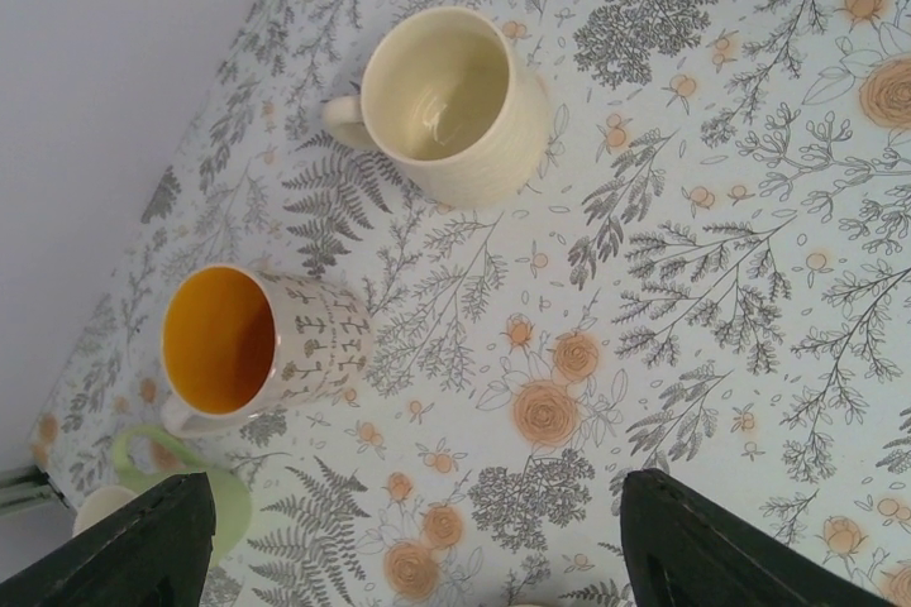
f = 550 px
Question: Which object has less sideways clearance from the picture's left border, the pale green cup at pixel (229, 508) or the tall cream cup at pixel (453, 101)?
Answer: the pale green cup

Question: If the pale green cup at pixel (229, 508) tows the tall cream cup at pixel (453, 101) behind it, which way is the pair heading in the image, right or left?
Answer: left

